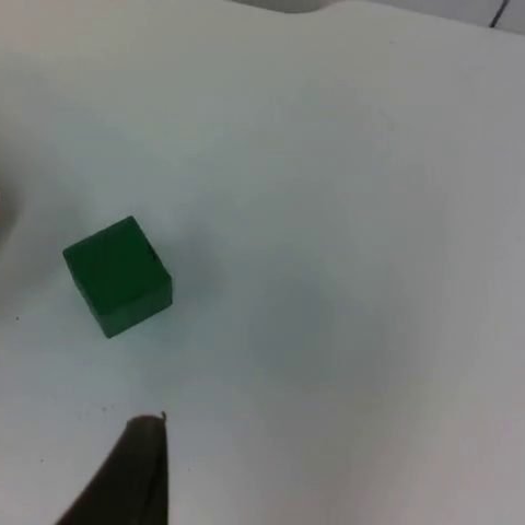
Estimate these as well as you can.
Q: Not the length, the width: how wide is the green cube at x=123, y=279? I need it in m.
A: The green cube at x=123, y=279: about 0.049 meters.
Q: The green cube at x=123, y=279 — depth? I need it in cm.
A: About 39.0 centimeters from the camera.
